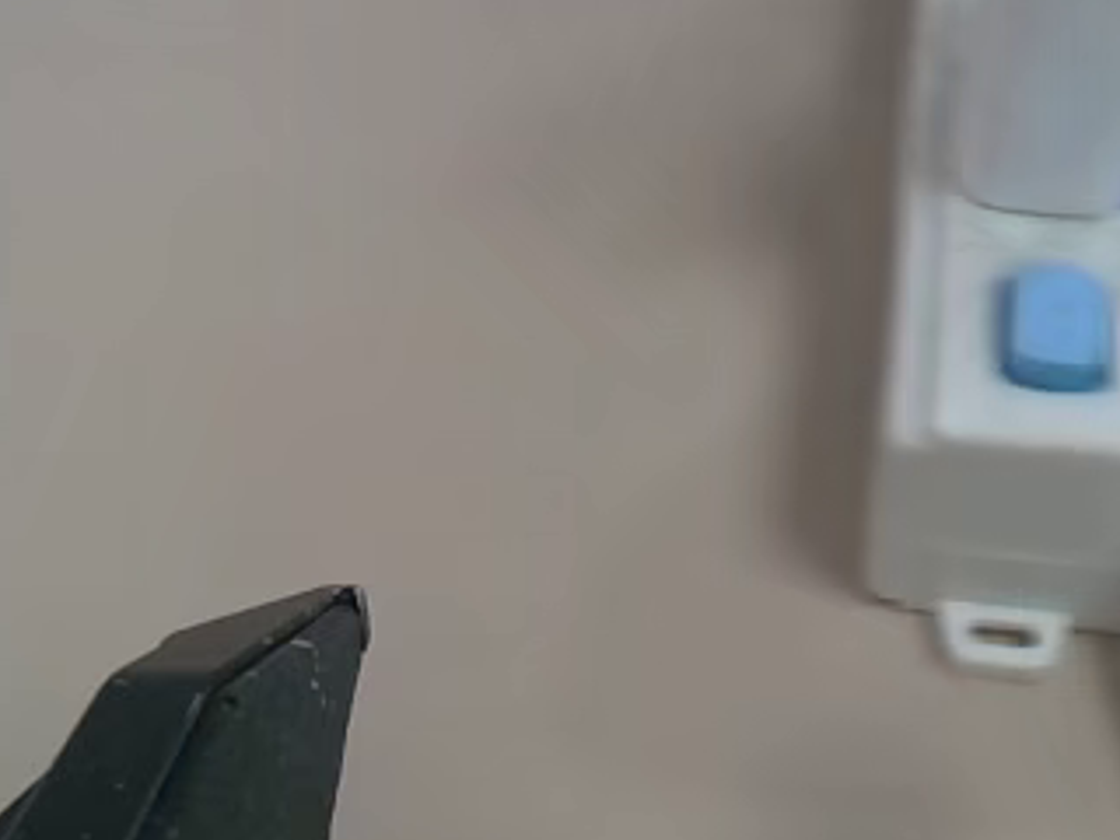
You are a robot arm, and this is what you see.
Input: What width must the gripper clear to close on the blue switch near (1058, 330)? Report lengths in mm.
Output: 14 millimeters
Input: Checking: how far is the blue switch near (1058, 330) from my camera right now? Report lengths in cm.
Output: 16.3 centimeters
